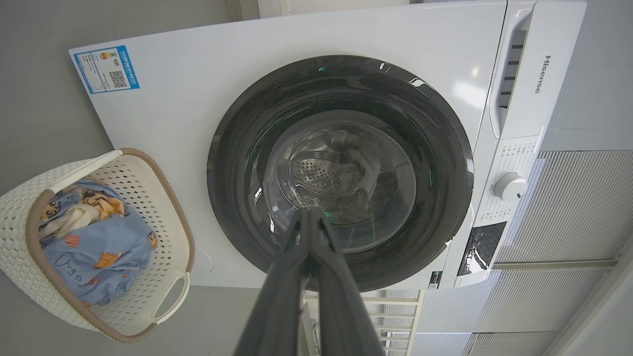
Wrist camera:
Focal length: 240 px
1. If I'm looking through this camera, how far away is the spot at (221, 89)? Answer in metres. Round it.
Estimated at 0.38 metres.
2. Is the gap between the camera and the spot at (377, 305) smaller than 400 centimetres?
yes
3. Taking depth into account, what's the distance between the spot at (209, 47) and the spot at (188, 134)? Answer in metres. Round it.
Roughly 0.15 metres in a straight line.
